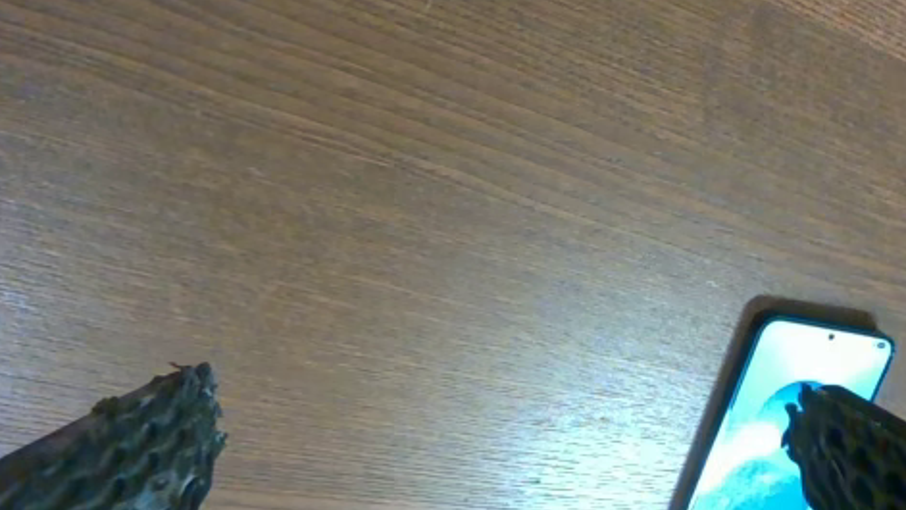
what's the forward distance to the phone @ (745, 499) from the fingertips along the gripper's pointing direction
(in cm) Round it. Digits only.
13
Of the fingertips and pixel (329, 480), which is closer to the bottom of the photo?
pixel (329, 480)
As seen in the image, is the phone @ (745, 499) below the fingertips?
yes
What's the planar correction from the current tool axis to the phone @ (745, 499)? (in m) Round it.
0.11 right, 0.19 down
